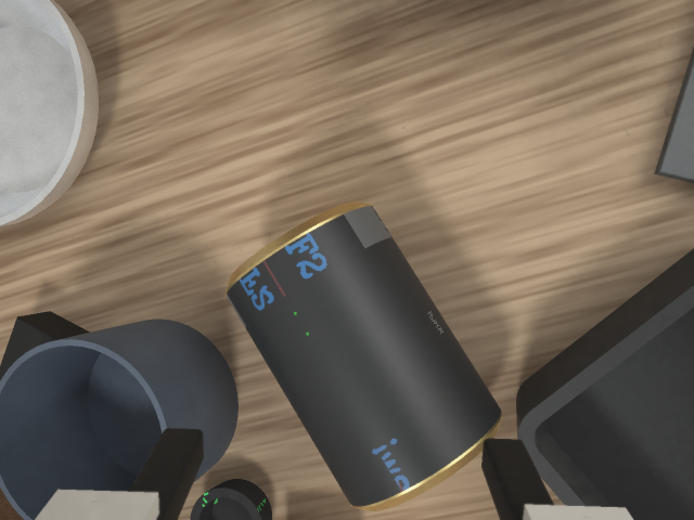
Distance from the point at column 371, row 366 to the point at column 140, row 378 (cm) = 9.8
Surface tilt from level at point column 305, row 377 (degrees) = 24
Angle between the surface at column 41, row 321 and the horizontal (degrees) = 90
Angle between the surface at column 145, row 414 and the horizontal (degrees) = 0
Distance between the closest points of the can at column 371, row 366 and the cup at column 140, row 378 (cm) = 3.8
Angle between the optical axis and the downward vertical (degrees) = 14
